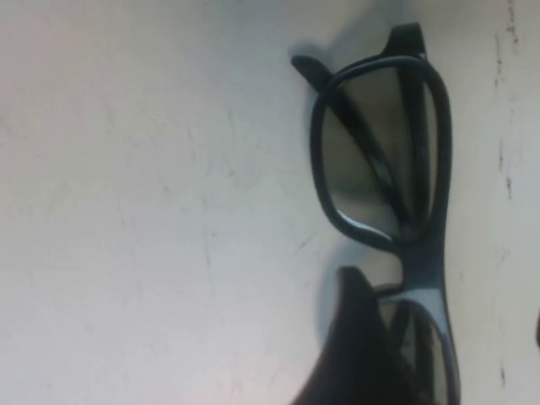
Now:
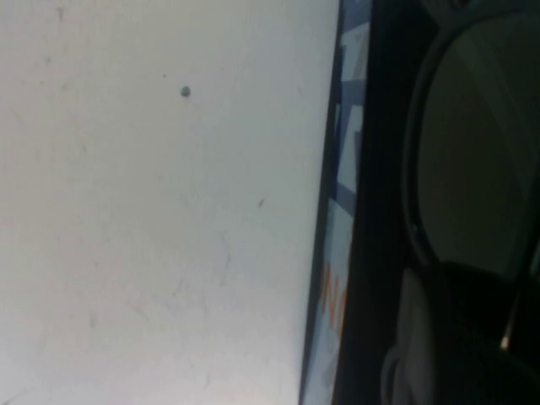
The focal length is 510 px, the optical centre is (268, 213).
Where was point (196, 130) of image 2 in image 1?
out of view
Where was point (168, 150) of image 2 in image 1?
out of view
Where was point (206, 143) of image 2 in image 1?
out of view
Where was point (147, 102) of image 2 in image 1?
out of view
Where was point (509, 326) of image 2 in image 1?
on the gripper
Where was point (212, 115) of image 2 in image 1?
out of view
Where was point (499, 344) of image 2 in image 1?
on the gripper
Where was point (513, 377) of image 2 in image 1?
on the gripper
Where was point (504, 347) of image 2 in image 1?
on the gripper
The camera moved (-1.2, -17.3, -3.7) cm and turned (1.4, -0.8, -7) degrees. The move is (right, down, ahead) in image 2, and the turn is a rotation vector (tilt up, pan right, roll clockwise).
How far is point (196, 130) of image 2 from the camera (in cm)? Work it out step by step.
Match in image 1: out of view, so can't triangulate
Depth ≈ 17.8 cm
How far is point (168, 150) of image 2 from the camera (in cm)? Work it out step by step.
Match in image 1: out of view, so can't triangulate
Depth ≈ 17.8 cm
